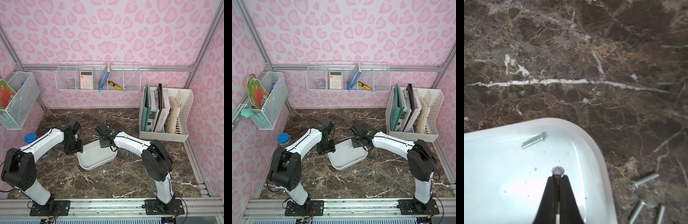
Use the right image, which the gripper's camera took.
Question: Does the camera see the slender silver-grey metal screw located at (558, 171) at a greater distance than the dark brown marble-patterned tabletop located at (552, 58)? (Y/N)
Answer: N.

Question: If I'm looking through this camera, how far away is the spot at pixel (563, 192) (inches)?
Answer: 3.0

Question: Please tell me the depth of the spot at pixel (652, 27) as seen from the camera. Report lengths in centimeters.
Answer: 19.2

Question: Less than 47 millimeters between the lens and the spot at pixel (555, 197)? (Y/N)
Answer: N.

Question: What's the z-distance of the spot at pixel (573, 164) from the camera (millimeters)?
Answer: 169

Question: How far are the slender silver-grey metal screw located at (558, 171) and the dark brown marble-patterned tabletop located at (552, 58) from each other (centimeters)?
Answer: 13.9

